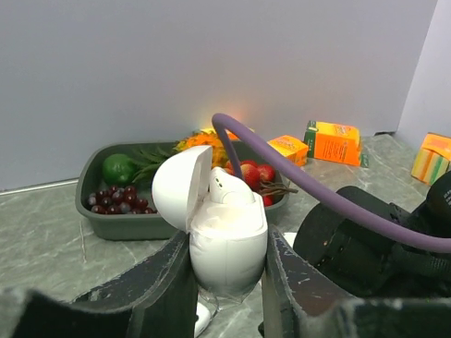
| the white earbud at <227, 189> grip opening | 1.5 centimeters |
| the white charging case at <227, 233> depth (from camera) | 10.8 centimeters |
| the white earbud at <227, 189> observed depth | 13.7 centimeters |
